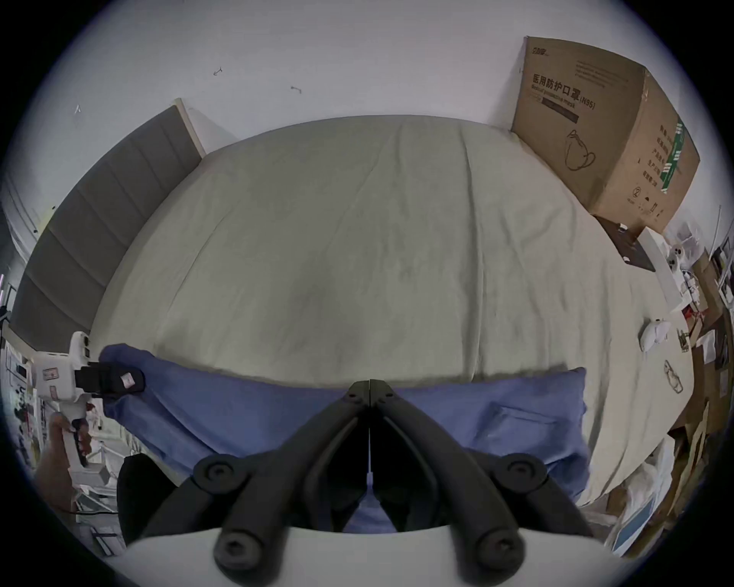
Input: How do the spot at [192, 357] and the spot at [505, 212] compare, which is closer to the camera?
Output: The spot at [192, 357] is in front.
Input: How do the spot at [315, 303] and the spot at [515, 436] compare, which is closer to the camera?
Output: The spot at [515, 436] is in front.
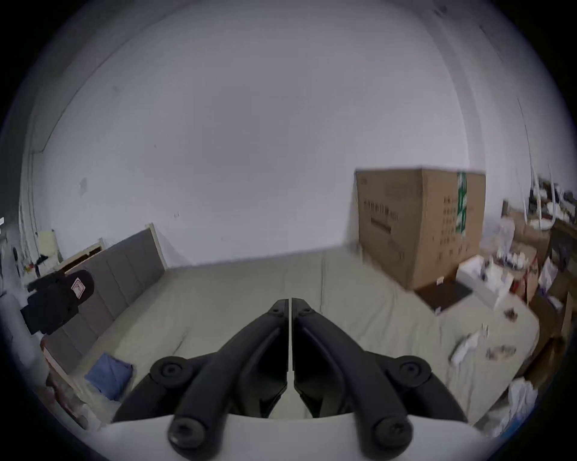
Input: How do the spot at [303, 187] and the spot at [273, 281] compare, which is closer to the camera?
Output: The spot at [273, 281] is in front.
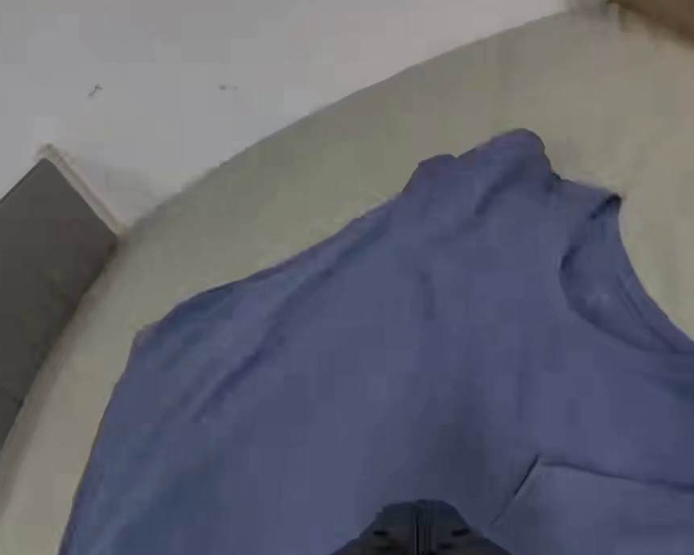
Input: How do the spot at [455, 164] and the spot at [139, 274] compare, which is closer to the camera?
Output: The spot at [455, 164] is in front.
